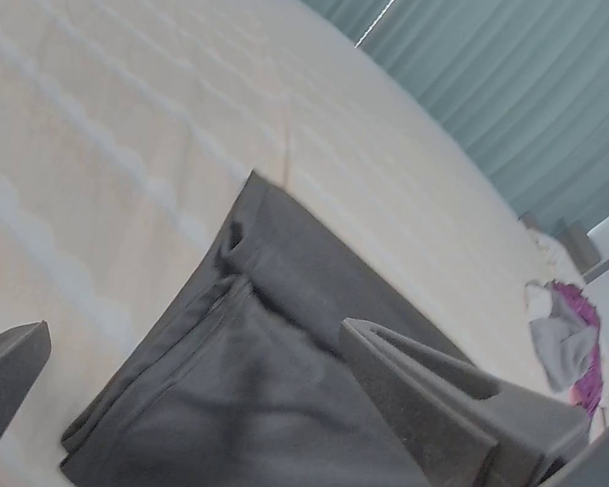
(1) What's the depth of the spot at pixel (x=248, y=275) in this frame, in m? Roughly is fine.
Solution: Roughly 0.19 m from the viewpoint.
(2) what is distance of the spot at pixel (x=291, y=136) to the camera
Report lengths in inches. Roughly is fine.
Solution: Its depth is about 13 in.
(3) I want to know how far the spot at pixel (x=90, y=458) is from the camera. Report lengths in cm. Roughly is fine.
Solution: Looks like 10 cm.
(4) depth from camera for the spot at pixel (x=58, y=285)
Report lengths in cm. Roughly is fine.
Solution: Estimated at 11 cm.
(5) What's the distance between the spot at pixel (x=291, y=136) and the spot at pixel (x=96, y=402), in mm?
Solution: Estimated: 293 mm.
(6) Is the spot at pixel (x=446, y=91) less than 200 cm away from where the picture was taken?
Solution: Yes.
